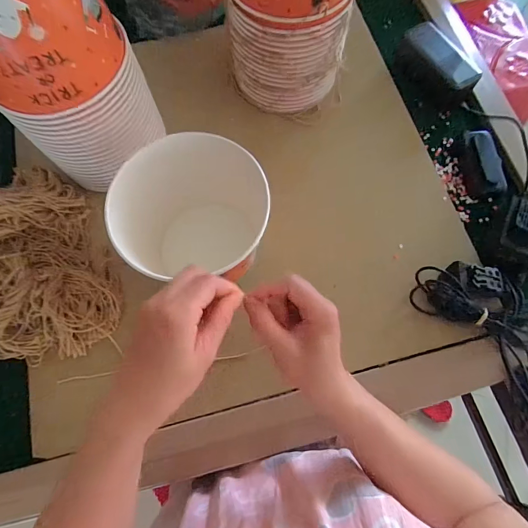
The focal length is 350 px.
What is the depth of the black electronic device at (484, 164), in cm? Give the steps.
Edge pixels: (471, 130), (487, 198)
Physical size ≈ 9.9 cm
Apparent size = √((487 − 471)² + (198 − 130)²) = 70 px
Distance = focal length × physical size / apparent size = 350 × 9.9 / 70 = 49.5 cm
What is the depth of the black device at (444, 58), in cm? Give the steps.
Edge pixels: (404, 33), (468, 95)
Physical size ≈ 13.8 cm
Apparent size = √((468 − 404)² + (95 − 33)²) = 89 px
Distance = focal length × physical size / apparent size = 350 × 13.8 / 89 = 54.3 cm
